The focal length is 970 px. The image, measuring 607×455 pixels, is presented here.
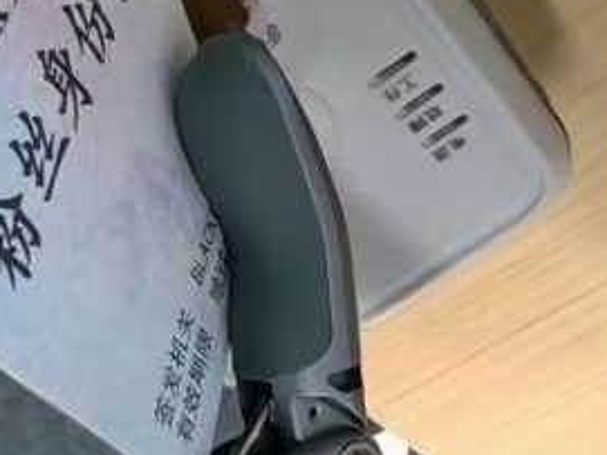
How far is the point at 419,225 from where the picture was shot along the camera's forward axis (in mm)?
172

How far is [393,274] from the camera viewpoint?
0.18 m

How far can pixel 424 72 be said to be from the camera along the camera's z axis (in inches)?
6.08

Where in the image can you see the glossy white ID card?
(43, 119)

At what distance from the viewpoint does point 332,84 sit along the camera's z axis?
6.01 inches

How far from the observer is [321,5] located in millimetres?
145

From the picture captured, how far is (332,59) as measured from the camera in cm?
15.0
